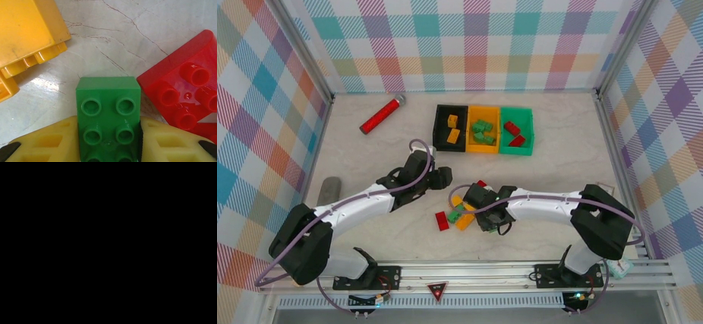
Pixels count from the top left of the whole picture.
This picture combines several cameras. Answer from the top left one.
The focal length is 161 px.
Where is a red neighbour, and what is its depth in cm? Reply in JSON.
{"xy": [185, 89], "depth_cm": 7.8}
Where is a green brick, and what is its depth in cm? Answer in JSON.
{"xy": [108, 117], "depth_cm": 8.0}
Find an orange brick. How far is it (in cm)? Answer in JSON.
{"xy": [14, 20], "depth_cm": 5.7}
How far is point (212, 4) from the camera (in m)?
0.09
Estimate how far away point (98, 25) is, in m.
0.09
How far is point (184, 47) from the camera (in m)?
0.09
